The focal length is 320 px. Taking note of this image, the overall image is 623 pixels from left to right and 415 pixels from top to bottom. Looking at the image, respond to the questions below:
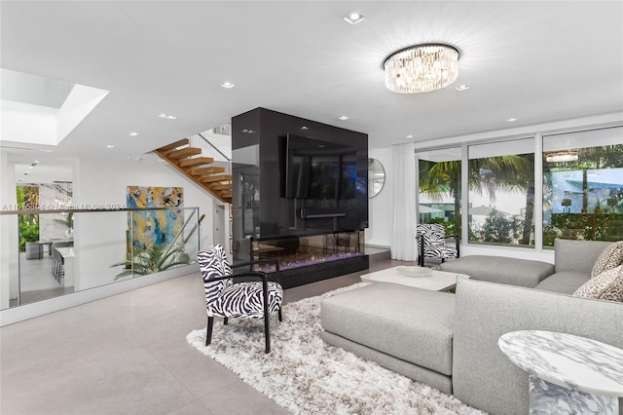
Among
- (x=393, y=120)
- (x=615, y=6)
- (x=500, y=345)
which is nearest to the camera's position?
(x=500, y=345)

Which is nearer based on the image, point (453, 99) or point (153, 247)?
point (453, 99)

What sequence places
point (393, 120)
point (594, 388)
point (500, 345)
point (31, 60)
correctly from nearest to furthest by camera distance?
point (594, 388)
point (500, 345)
point (31, 60)
point (393, 120)

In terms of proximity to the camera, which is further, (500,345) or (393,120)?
(393,120)

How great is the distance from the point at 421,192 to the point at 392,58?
15.5 ft

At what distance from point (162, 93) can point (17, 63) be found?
1241 millimetres

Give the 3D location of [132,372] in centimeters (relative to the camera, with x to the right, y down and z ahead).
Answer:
(-134, 123, 236)

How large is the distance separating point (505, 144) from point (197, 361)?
623cm

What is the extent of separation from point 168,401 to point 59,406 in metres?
0.67

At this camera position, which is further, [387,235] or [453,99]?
[387,235]

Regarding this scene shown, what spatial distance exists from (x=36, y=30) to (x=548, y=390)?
3827mm

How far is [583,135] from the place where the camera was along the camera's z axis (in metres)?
5.22

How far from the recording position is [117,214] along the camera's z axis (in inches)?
198

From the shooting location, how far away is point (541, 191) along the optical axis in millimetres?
5512

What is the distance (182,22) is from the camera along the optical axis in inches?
90.5

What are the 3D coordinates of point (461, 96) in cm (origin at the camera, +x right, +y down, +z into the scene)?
(194, -142, 407)

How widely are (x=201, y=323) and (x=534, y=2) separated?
390cm

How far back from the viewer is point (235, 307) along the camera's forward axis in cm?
270

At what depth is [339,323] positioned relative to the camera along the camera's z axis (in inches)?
101

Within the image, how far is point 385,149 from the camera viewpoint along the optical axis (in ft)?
25.5

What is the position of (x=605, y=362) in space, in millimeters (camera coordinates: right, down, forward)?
(1144, 603, 1227)

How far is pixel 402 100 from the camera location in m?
4.23

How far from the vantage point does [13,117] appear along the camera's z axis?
217 inches
